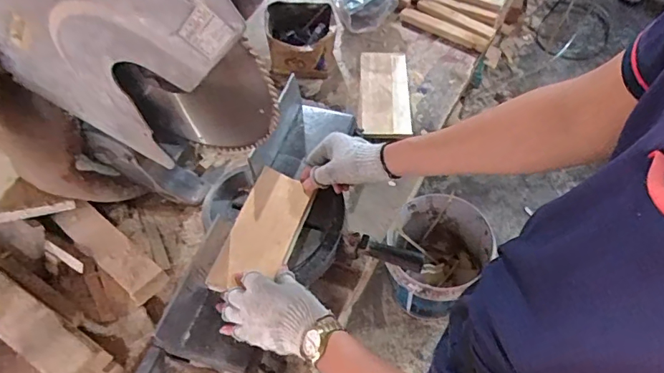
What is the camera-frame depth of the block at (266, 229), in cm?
65.4
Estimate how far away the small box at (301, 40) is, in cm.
90.6
